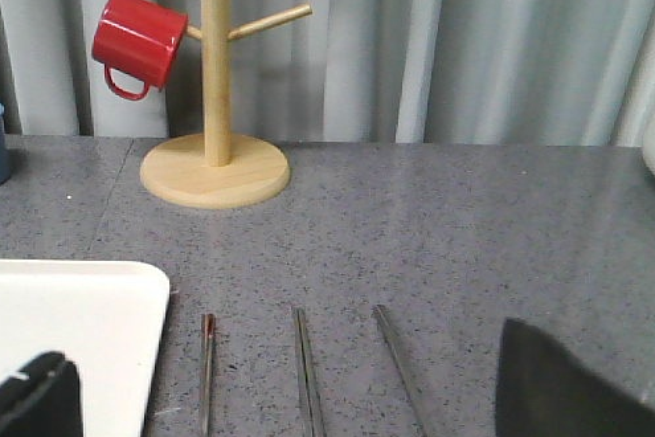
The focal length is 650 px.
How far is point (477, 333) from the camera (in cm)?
46.4
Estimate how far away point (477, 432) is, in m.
0.388
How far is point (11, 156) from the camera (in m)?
0.670
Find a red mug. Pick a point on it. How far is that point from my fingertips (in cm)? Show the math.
Where the fingertips would meet: at (297, 394), depth ≈ 11.7 cm
Red mug: at (139, 35), depth ≈ 56.5 cm
Ahead = object depth - fingertip depth = 56.5 - 11.7 = 44.8 cm
Right of the fingertips ≈ -12.5 cm
Down from the fingertips ≈ -18.7 cm
Distance = √(ahead² + right² + down²) = √(44.8² + (-12.5)² + (-18.7)²) = 50.1 cm
